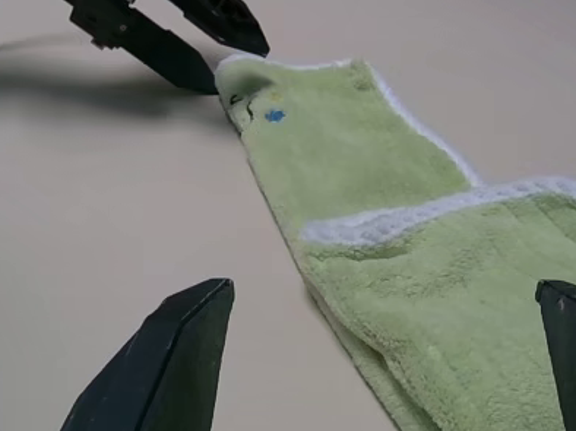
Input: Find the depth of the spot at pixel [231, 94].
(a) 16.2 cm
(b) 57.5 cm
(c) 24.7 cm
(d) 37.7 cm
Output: (d)
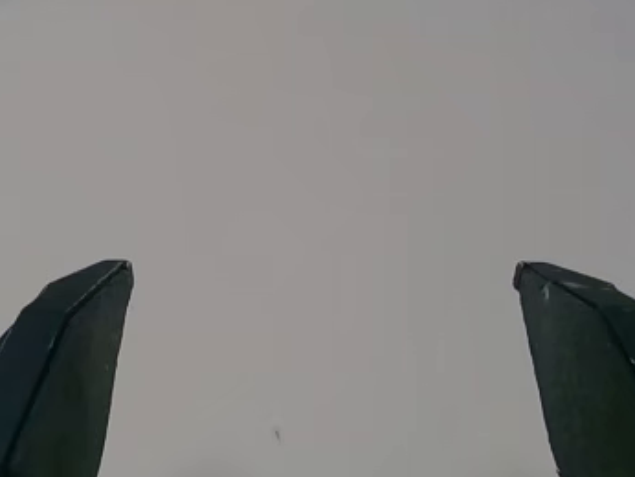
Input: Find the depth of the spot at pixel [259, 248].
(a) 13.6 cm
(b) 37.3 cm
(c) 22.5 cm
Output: (c)
